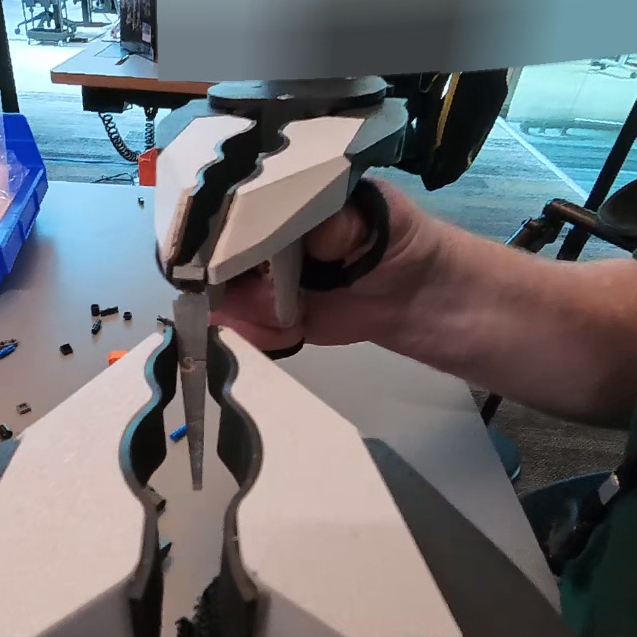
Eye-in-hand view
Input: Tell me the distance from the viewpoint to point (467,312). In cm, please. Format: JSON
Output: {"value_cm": 33.6}
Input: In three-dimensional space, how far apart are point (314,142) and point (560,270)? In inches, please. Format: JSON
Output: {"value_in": 9.3}
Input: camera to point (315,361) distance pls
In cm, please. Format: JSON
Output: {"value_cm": 43.7}
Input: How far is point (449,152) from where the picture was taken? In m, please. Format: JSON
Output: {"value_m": 2.183}
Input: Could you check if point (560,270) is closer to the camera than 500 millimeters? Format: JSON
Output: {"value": true}
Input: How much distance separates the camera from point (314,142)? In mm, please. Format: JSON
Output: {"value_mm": 185}
